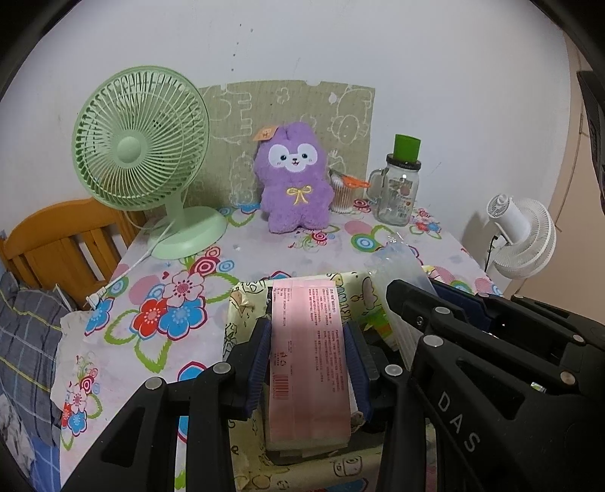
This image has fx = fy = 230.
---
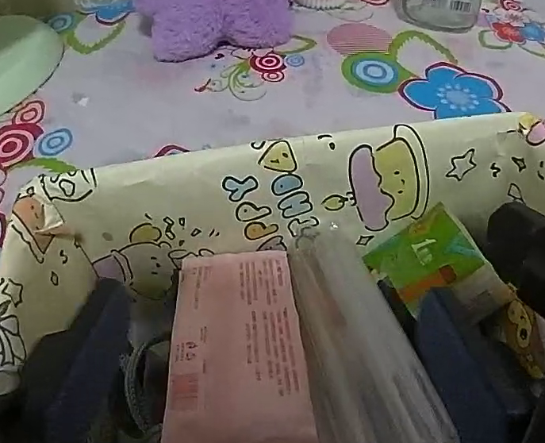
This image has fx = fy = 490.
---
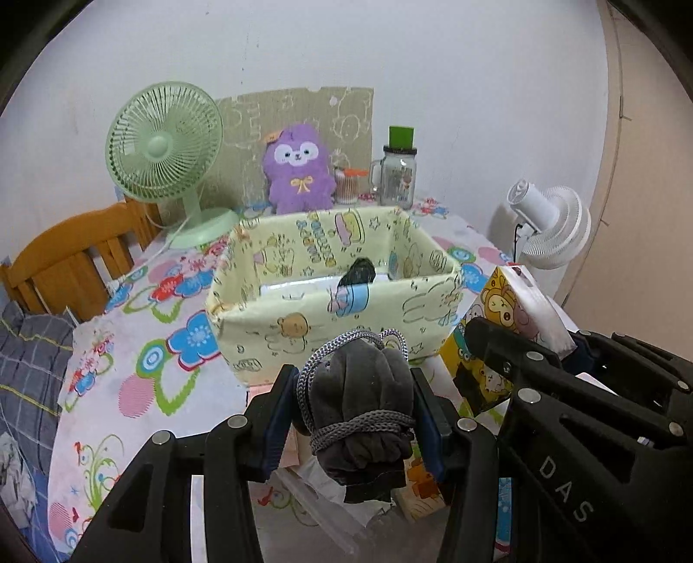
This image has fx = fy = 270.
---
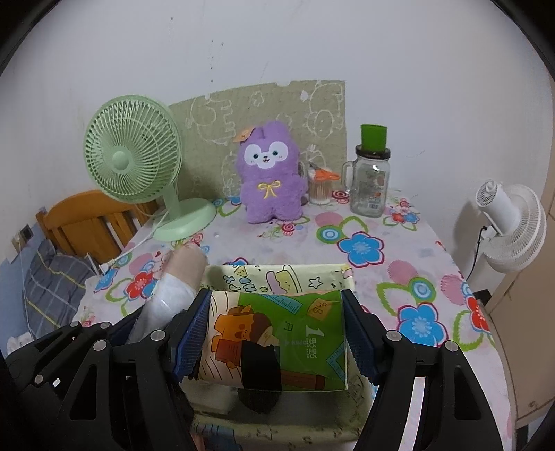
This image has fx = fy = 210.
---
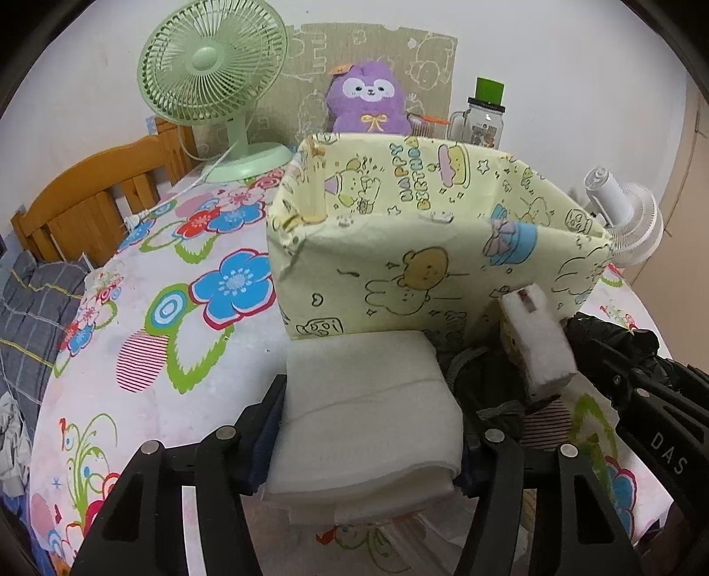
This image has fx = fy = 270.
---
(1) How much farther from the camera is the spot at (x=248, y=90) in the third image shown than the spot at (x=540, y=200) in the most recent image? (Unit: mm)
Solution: 252 millimetres
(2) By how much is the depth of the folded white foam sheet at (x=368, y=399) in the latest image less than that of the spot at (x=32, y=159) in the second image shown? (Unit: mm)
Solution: 212 millimetres
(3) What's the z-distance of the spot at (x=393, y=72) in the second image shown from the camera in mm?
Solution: 358 millimetres
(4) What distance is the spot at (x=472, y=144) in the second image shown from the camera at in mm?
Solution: 172 millimetres
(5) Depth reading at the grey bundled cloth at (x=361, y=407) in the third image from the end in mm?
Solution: 90 millimetres
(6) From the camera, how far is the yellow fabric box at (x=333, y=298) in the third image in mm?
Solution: 174 millimetres
